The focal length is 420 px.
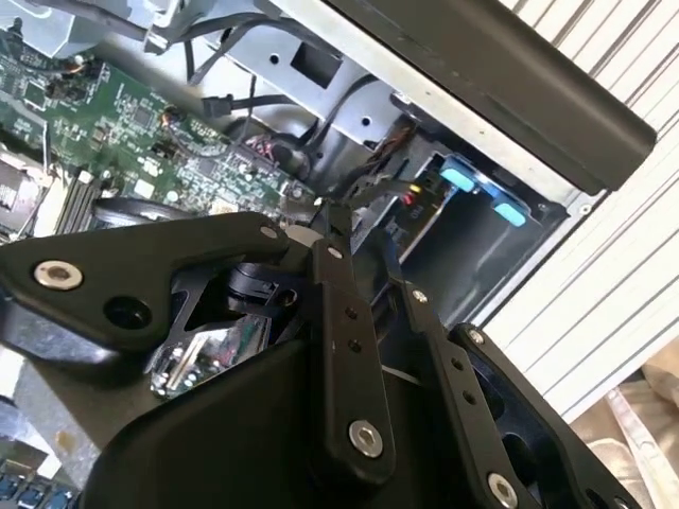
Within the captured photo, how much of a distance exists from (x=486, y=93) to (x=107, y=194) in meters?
0.287

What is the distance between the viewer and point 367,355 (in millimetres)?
81

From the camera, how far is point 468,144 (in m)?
0.196

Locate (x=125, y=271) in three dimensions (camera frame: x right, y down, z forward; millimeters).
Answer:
(-37, 3, 74)

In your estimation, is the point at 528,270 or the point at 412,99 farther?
the point at 528,270

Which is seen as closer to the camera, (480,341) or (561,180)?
(480,341)

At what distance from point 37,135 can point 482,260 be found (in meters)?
0.344

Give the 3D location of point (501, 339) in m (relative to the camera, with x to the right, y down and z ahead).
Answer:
(0.166, 0.088, 0.425)

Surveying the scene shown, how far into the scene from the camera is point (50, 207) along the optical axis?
34.9 cm

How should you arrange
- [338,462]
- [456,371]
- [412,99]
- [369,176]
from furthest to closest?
[369,176] > [412,99] > [456,371] > [338,462]

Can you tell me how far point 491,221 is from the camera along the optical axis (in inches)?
10.23

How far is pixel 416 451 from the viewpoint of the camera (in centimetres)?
7.4

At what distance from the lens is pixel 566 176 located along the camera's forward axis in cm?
18.3

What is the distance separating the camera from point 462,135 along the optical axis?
175 millimetres

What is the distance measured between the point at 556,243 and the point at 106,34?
0.926 feet

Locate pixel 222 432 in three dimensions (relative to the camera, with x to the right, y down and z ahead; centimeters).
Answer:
(-1.7, 2.7, 6.2)

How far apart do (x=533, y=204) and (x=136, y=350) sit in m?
0.192

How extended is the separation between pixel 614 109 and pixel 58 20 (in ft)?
0.902

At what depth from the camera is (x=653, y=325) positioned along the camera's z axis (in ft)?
1.363

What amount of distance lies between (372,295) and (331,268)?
2.6 cm

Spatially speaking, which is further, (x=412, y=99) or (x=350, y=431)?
(x=412, y=99)

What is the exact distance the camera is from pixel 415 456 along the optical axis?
7.2 centimetres

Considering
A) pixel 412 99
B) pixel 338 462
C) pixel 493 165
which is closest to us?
pixel 338 462
